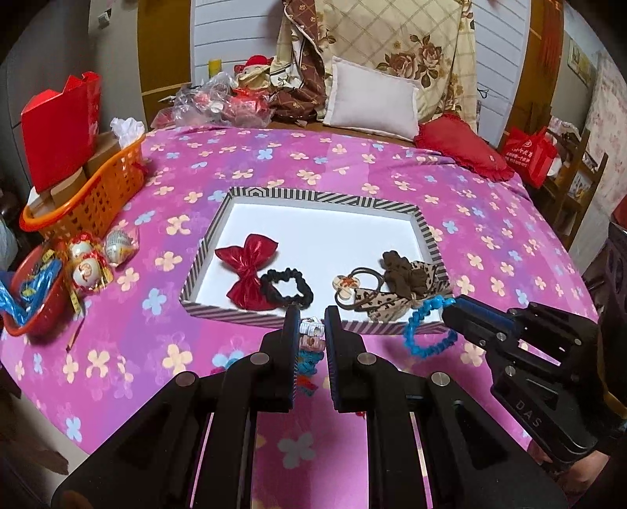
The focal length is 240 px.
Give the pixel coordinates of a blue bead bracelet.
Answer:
(425, 327)

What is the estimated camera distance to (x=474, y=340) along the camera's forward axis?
0.410 ft

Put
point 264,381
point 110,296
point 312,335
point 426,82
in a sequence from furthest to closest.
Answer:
point 426,82 > point 110,296 > point 312,335 > point 264,381

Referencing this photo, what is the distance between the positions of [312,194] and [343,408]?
36.1 cm

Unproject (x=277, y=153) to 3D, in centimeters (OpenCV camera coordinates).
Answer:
(-8.1, -25.7, 56.1)

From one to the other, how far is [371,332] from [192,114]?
2.848 feet

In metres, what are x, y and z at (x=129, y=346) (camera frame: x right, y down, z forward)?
(-0.224, 0.112, 0.223)

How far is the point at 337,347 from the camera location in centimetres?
8.6

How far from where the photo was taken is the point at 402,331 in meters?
0.261

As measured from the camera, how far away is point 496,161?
2.157 feet

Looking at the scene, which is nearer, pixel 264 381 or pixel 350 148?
pixel 264 381

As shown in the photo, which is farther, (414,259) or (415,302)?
(414,259)

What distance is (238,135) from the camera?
65.5cm

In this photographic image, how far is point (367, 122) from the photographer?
843 millimetres

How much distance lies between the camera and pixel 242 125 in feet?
2.503

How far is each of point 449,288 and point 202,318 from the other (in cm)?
31.3

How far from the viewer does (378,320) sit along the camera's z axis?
0.267m

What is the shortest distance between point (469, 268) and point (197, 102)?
99.4 cm
